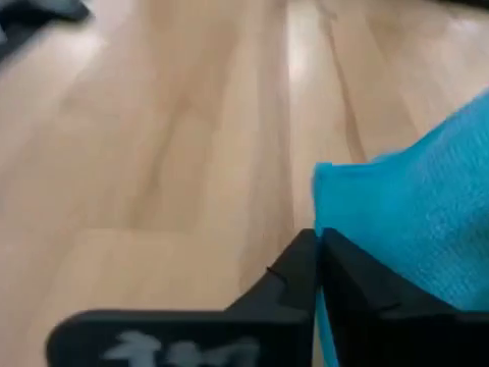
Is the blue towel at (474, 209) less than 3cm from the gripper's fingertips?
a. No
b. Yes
a
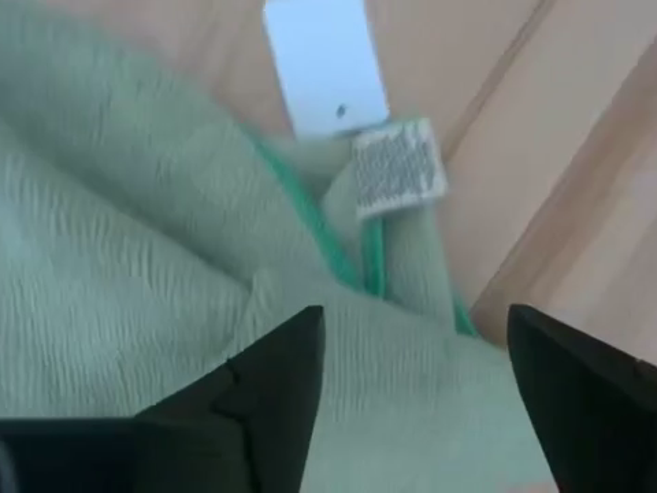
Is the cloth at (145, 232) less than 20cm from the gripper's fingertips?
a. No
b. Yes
b
